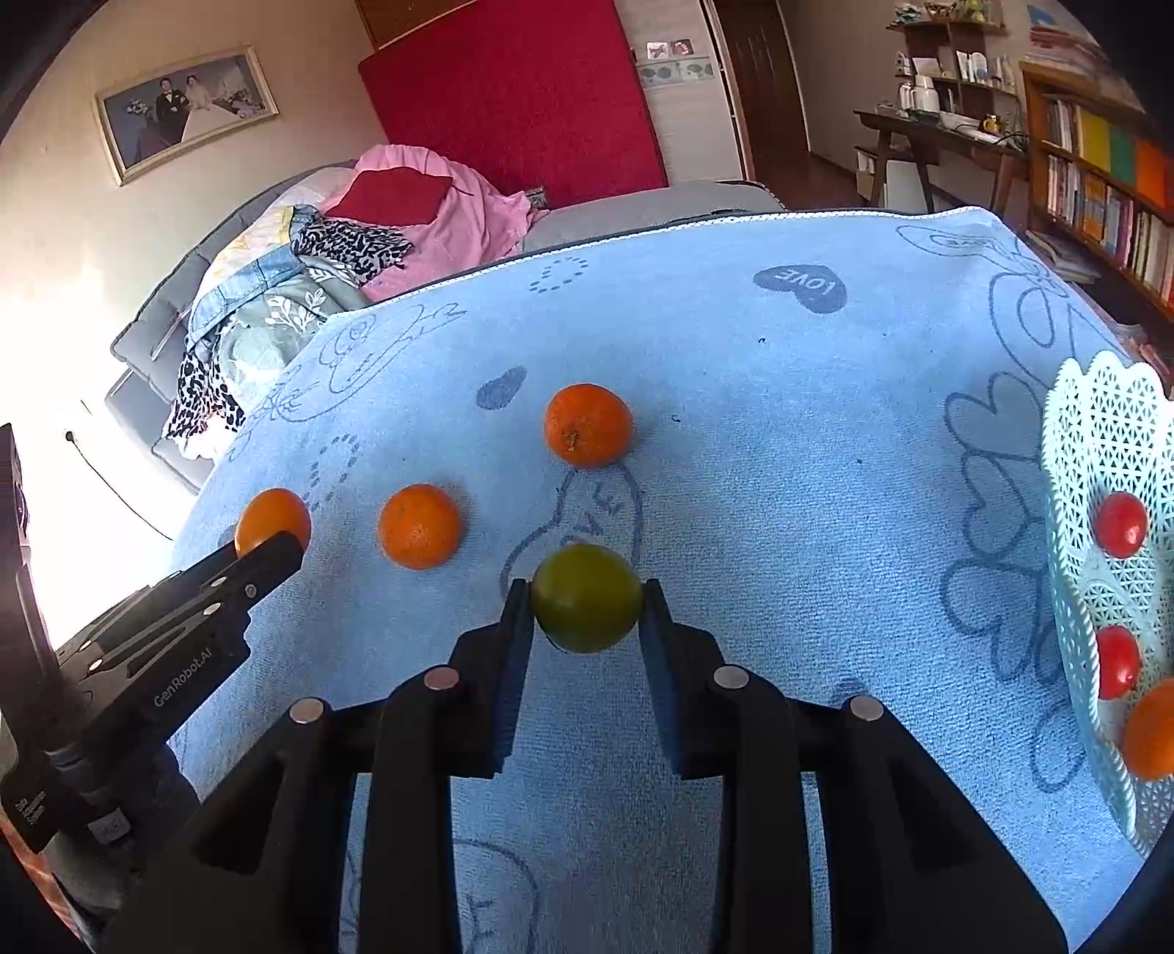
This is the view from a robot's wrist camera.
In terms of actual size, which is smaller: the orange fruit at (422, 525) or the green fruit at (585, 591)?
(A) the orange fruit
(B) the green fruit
(B) the green fruit
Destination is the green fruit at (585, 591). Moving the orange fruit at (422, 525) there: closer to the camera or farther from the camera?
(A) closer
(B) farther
(A) closer
